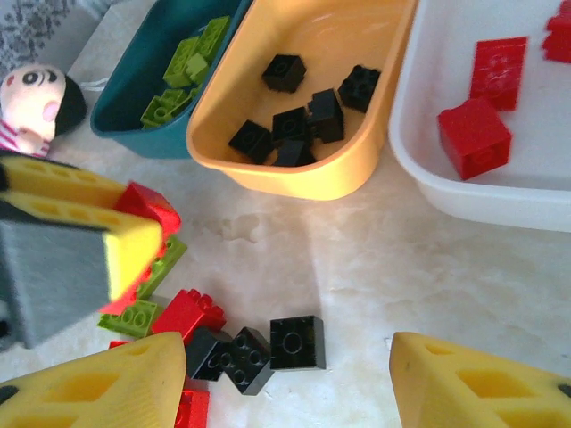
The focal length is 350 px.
(1) Assuming x increases rightward, does the lime green lego near (134, 323) have a larger x-coordinate than the image's centre pixel?
Solution: no
(2) Which direction, left or right, would a camera pan that heads toward the lime green lego near (134, 323)?
Solution: left
